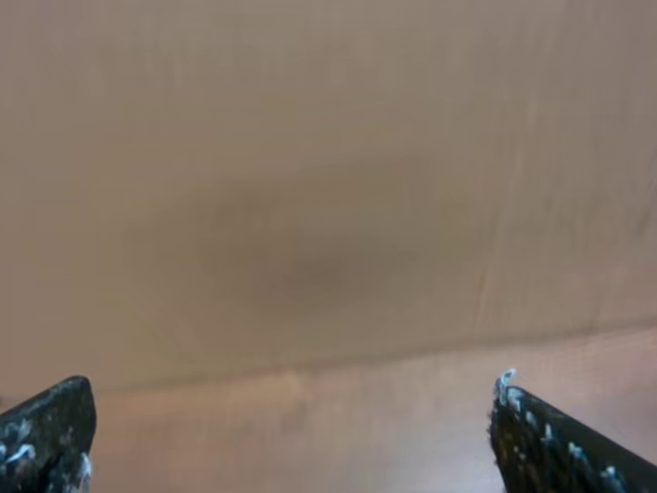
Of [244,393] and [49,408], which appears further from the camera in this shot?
[244,393]

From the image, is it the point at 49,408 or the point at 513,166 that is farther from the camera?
the point at 513,166

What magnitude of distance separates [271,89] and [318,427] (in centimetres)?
40.8

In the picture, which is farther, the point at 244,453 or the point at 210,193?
the point at 244,453

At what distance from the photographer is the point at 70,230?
0.394 metres

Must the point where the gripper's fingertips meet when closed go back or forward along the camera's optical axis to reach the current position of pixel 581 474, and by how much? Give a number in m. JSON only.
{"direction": "back", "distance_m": 0.024}

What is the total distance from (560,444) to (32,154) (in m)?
0.389

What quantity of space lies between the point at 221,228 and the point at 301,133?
123 mm

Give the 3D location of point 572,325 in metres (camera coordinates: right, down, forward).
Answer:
(0.303, 0.098, 0.571)

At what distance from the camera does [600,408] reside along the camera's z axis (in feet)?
1.704

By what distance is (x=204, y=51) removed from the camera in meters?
0.291

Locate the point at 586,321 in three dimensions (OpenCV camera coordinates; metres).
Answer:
(0.316, 0.092, 0.565)

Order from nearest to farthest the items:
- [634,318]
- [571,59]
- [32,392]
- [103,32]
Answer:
[103,32], [571,59], [634,318], [32,392]

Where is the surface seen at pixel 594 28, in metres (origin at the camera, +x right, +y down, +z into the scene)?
(0.176, -0.145, 0.304)

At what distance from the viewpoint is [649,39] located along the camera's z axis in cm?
31.3

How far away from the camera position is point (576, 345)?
22.55 inches

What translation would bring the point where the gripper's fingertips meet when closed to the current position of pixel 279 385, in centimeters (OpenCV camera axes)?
(-5.9, 15.1, 49.6)

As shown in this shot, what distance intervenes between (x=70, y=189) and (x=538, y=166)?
395 millimetres

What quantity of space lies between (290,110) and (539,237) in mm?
280

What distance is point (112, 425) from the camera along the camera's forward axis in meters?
0.582

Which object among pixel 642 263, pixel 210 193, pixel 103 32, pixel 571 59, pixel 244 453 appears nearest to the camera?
pixel 103 32

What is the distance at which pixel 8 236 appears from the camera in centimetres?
39.3

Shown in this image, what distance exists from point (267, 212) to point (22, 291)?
285 millimetres

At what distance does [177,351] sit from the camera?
0.551 metres

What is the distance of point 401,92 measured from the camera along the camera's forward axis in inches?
12.79

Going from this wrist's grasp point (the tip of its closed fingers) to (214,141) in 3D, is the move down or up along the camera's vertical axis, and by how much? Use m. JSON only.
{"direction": "up", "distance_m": 0.115}

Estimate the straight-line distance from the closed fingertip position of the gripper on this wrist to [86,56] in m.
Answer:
0.293
